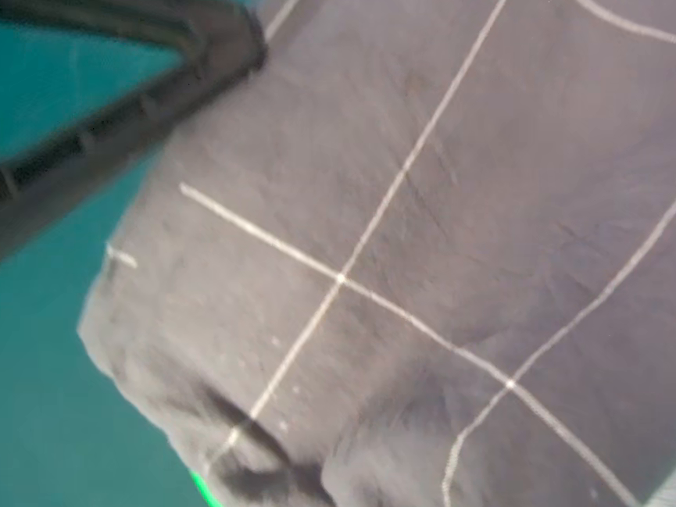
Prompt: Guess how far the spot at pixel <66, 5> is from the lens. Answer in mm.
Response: 130

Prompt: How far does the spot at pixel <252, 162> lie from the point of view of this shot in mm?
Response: 145

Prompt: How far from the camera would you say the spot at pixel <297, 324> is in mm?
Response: 136

